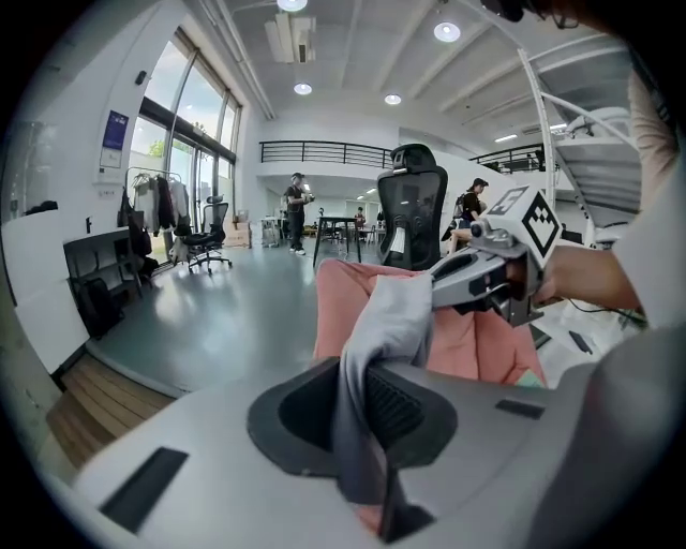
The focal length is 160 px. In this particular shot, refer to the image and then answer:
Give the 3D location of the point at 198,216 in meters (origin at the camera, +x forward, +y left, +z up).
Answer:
(2.601, 2.992, 1.202)

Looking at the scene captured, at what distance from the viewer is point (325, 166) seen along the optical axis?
4.720 m

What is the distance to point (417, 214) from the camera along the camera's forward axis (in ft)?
3.001

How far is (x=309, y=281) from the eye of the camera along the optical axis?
190.0cm

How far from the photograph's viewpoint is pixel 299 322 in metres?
1.164

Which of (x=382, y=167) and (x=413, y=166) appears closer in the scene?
(x=413, y=166)

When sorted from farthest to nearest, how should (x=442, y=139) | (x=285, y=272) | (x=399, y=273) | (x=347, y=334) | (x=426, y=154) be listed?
(x=442, y=139)
(x=285, y=272)
(x=426, y=154)
(x=399, y=273)
(x=347, y=334)

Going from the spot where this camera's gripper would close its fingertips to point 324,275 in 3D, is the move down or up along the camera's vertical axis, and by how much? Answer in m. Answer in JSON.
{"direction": "up", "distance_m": 0.051}

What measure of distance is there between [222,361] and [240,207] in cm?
453.9

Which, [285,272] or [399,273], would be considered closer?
[399,273]

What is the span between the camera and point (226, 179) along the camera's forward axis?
11.161 feet

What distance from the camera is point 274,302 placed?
1399 mm

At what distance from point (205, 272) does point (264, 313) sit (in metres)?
1.501

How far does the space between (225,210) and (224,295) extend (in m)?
1.572

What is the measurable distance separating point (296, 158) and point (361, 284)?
5820mm

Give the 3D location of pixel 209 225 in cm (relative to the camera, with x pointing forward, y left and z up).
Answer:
(208.1, 210.7, 76.2)

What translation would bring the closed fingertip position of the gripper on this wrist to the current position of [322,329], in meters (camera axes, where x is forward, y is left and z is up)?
(0.201, 0.050, -0.058)

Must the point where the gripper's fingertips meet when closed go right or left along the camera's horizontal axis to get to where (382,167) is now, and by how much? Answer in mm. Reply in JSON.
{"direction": "right", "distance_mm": 1319}

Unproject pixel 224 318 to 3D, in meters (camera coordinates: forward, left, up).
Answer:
(1.095, 0.939, -0.358)

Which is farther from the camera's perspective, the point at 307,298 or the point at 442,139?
the point at 442,139

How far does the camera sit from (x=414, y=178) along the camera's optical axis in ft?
2.693

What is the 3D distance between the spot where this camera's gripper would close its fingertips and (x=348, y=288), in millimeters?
248

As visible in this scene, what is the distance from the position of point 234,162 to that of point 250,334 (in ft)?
16.161

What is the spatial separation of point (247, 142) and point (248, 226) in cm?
266.1

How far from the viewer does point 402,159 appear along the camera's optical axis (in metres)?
0.796

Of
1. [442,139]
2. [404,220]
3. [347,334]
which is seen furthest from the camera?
[442,139]

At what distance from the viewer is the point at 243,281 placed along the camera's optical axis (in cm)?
176.8
